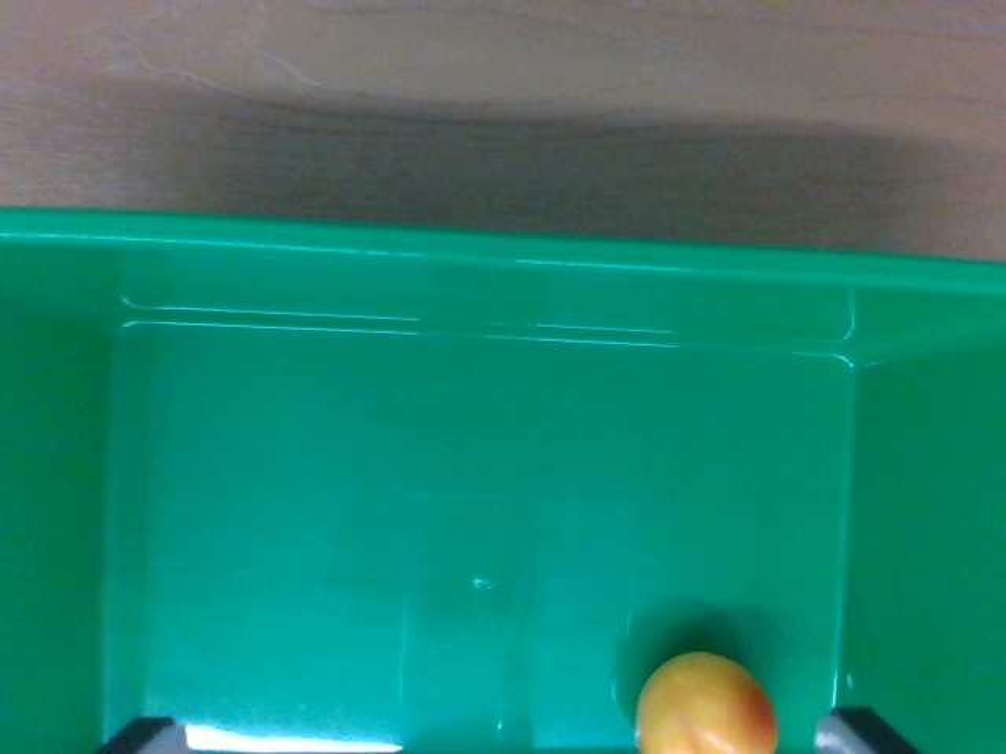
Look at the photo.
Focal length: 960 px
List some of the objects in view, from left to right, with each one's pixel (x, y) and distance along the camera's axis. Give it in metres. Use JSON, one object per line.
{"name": "green plastic bin", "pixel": [319, 487], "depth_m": 0.442}
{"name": "orange round fruit", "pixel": [703, 702], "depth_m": 0.411}

